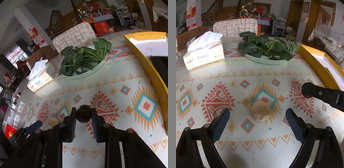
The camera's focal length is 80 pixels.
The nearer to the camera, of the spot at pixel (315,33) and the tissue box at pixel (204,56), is the tissue box at pixel (204,56).
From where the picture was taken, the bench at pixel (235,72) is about 19.4 cm away.
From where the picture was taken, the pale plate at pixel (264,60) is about 21.3 cm away.
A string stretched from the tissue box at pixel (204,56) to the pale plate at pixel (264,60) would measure 18.1 cm.
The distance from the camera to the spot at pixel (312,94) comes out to 10.3 cm.
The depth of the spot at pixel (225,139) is 9.2 cm.
